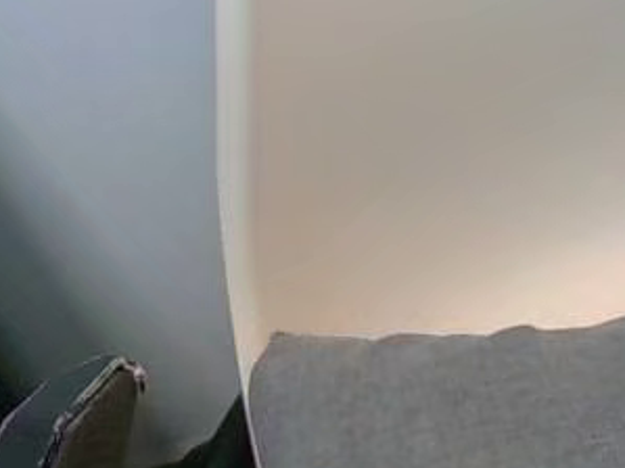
Is it more than 5.4 in from the camera to the surface at (423,462)? -> Yes.
How much distance separates the camera from the surface at (425,450), in inches? Digits only. -> 10.8
Tell me how far into the scene the surface at (425,466) sits, measured from the camera. Use inches. Digits only. -> 10.5
Can you estimate how far the surface at (425,466) is from the surface at (287,195), in inches? Digits only. -> 6.7
Find the distance between the surface at (264,314) and the surface at (272,82). Use inches. Digits only. -> 4.3
Determine the distance from the surface at (425,450) to the surface at (423,462). Use inches. Digits only. -> 0.2
What's the distance from my viewpoint to the surface at (287,195), in inches? Digits only. -> 15.8
